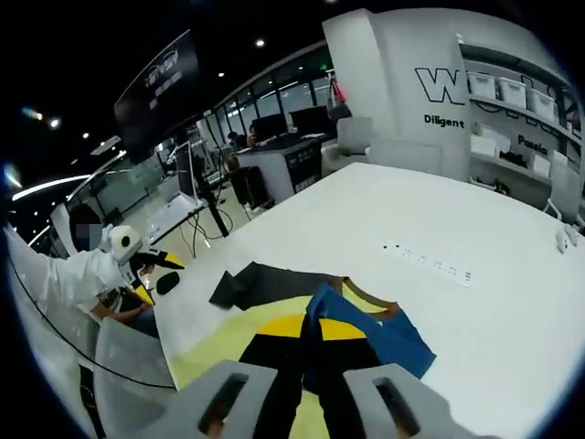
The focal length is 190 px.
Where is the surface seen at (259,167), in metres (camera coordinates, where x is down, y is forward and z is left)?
(-0.831, 2.474, 0.608)

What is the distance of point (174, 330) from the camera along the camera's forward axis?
352 millimetres

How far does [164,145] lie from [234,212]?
4265mm

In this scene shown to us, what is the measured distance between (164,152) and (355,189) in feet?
20.33

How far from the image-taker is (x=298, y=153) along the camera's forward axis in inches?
85.55

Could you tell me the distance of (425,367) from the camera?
0.645 feet

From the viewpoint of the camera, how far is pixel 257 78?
3575mm

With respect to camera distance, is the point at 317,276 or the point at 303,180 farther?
the point at 303,180

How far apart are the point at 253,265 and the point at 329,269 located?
198mm

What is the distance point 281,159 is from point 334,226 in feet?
5.79

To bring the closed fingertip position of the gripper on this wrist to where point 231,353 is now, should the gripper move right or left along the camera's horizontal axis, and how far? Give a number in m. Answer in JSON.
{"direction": "left", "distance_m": 0.151}

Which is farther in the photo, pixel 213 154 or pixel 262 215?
pixel 213 154

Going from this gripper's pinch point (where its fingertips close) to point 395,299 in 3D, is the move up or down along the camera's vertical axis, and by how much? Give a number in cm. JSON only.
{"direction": "down", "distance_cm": 8.3}

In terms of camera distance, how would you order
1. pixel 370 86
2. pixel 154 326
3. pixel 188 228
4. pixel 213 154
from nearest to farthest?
pixel 154 326, pixel 370 86, pixel 188 228, pixel 213 154

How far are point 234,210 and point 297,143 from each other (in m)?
1.43

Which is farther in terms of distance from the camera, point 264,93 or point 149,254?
point 264,93

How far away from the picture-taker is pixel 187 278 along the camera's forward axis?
1.679 ft

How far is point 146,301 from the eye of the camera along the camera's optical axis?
9.09 inches

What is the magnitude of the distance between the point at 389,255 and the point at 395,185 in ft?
1.41

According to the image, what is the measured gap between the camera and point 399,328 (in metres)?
0.28

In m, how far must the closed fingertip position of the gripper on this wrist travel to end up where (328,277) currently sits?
0.29

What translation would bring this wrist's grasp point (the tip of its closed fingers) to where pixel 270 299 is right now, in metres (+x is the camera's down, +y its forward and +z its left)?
(0.099, 0.271, 0.085)

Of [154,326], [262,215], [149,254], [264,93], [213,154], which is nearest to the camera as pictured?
[149,254]

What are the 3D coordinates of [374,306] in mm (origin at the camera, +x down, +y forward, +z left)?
(148, 329, -134)

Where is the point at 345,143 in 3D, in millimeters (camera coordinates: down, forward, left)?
(-1090, 2234, -531)

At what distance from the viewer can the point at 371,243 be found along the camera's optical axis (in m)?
0.48

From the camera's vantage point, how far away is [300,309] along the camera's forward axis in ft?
1.19
